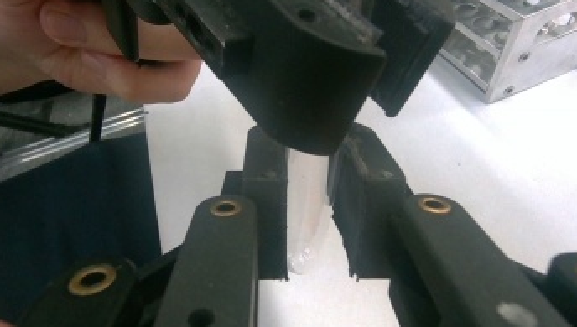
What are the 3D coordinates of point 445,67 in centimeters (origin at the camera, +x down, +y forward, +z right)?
(-8.3, 31.6, 13.6)

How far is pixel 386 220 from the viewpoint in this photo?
0.08 metres

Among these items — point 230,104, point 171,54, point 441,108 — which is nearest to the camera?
point 171,54

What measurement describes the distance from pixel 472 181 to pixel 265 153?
0.20 m

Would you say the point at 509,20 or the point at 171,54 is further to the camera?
the point at 509,20

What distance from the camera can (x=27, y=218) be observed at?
1.031ft

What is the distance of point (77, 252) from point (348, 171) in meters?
0.30

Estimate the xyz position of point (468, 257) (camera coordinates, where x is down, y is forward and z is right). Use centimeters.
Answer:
(1.5, 6.0, 2.9)

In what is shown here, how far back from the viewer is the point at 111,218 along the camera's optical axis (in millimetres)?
323

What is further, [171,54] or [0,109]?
[0,109]

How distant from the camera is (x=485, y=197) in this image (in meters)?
0.24

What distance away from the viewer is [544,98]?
11.11 inches

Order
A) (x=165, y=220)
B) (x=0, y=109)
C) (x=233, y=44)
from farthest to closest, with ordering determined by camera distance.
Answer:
(x=0, y=109)
(x=165, y=220)
(x=233, y=44)

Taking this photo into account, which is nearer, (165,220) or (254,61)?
(254,61)

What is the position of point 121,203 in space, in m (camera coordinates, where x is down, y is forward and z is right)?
(0.037, 0.330, -0.152)

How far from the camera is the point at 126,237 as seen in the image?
317 millimetres

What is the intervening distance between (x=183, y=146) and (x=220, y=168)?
4.3 centimetres

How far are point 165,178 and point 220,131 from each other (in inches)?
2.33

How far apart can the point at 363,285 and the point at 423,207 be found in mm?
154

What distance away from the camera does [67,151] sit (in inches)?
49.49

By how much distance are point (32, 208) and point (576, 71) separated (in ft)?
1.56

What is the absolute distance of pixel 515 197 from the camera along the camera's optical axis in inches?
9.25

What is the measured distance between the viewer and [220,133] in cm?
30.3
